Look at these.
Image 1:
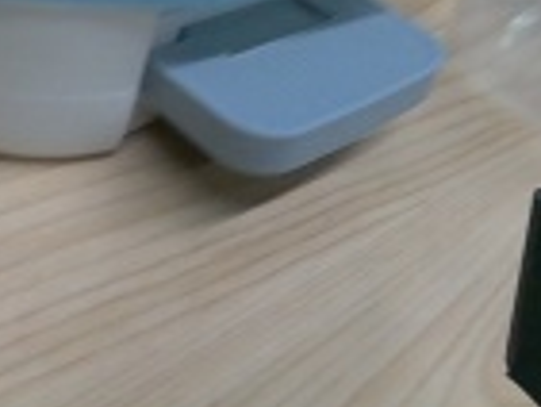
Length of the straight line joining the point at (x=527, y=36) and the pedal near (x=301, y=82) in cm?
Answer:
Looks like 8.6 centimeters.
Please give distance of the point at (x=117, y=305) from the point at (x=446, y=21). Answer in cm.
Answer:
About 16.3 centimeters.
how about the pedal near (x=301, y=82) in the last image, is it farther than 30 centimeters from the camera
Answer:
No
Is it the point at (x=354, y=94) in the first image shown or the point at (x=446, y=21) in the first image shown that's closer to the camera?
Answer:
I'd say the point at (x=354, y=94) in the first image shown.
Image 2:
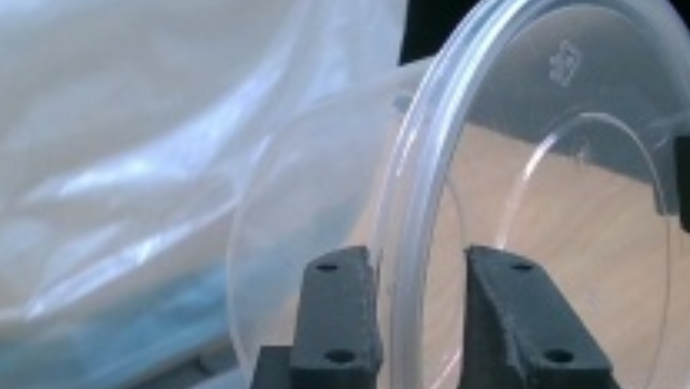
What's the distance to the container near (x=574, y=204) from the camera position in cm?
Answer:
About 17.0 centimeters from the camera.
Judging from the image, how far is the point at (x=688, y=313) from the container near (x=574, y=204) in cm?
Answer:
My estimate is 4.7 centimeters.
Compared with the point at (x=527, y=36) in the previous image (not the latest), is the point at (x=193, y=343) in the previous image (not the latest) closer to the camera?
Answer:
Yes
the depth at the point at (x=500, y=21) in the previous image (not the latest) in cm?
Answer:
Roughly 24.8 centimeters.
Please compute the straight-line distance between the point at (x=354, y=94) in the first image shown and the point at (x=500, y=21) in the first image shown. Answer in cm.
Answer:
approx 8.2 centimeters
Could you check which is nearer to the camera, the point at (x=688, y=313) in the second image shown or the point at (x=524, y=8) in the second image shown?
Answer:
That would be the point at (x=524, y=8) in the second image shown.
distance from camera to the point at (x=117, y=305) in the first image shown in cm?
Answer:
It's 16.6 centimeters away.
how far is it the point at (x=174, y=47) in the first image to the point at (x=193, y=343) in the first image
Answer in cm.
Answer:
I'd say 6.3 centimeters.
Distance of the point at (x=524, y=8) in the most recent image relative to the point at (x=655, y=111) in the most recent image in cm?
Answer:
Best guess: 6.7 centimeters.
